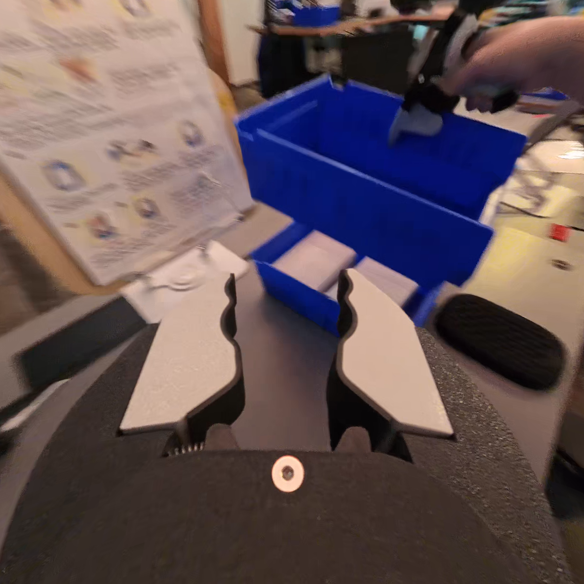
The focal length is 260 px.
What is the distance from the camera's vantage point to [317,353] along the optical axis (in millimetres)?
442

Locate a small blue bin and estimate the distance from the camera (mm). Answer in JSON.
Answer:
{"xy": [296, 292], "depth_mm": 436}

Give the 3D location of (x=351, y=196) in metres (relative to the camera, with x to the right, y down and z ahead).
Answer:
(0.061, -0.097, 0.266)

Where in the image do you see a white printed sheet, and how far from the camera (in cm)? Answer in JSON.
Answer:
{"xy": [97, 113], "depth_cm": 31.6}

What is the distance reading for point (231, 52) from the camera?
13.719ft

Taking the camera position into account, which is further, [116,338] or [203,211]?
[116,338]

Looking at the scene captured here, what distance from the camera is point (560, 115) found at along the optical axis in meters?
0.631

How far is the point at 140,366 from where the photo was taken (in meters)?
0.075

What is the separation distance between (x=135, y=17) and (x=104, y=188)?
8.48 inches

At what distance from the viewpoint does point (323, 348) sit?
0.448 metres

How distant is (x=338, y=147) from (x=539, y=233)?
2.072ft

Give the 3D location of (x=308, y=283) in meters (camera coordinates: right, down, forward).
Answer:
(0.030, -0.016, 0.471)

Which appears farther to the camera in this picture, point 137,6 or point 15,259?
point 15,259

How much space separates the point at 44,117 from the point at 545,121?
101.6cm

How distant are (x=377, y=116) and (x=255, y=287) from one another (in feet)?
1.173

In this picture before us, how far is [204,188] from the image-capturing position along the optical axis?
16.70 inches

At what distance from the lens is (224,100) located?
41.7 centimetres

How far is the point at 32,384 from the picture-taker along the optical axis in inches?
16.25

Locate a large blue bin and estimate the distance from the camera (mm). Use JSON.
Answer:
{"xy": [367, 187], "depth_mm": 247}

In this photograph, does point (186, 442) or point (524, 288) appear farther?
point (524, 288)
